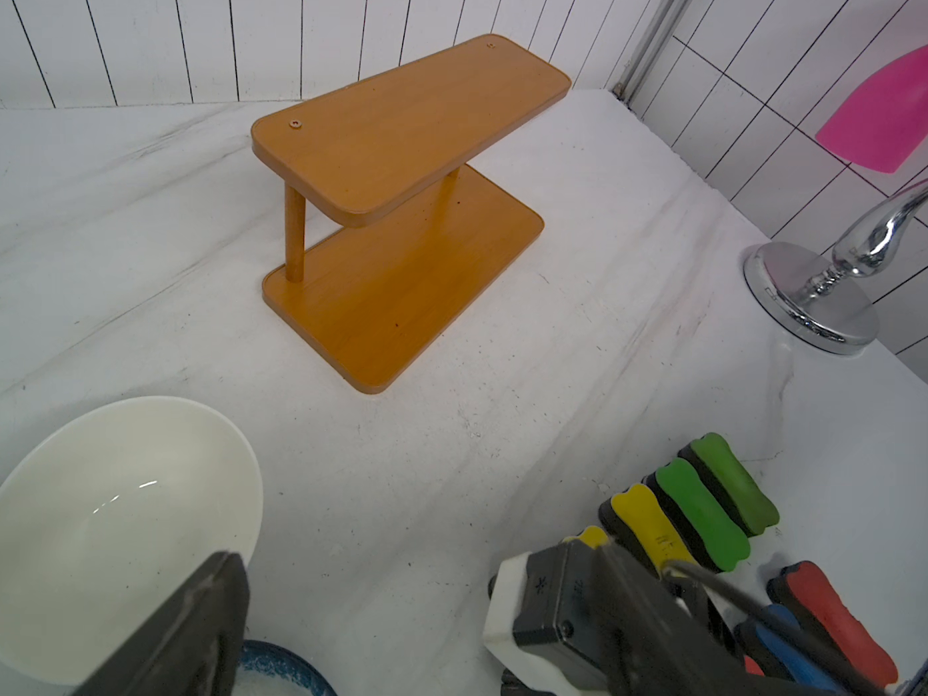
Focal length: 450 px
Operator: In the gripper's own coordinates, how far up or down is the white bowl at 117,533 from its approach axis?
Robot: Shift 13.3 cm down.
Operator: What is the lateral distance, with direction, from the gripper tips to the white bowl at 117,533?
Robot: For the white bowl at 117,533: 16.5 cm left.
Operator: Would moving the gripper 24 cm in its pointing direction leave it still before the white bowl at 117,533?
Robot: No
